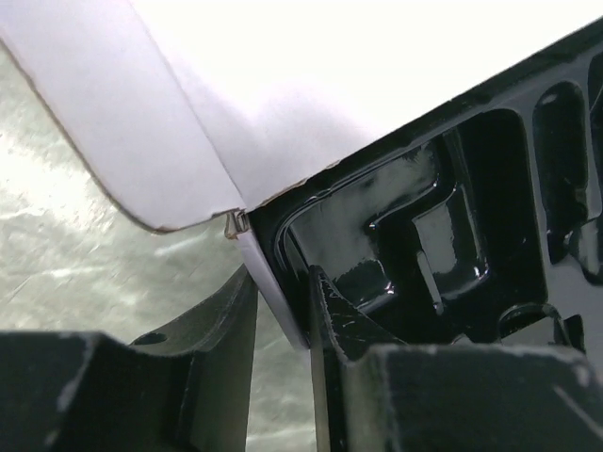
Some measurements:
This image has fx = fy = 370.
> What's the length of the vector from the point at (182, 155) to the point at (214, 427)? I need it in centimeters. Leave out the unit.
6.4
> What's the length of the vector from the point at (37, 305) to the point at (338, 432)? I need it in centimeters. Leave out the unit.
16.1
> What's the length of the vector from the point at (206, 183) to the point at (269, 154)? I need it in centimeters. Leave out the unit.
1.9
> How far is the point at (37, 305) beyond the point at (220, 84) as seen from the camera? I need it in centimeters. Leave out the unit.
7.2
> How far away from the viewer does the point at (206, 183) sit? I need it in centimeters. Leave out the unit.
10.0
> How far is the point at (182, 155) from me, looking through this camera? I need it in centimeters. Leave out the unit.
9.6
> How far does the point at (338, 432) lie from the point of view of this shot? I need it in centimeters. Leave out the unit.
6.2
